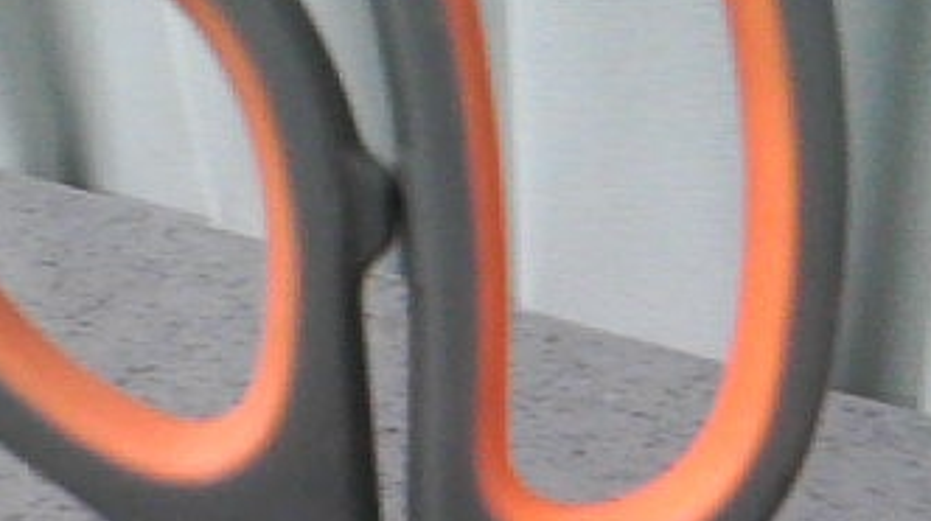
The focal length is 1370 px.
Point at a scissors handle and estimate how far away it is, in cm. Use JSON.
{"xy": [248, 502], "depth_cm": 10.3}
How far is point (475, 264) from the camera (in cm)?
10.6
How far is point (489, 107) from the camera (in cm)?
10.7
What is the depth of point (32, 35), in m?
0.484
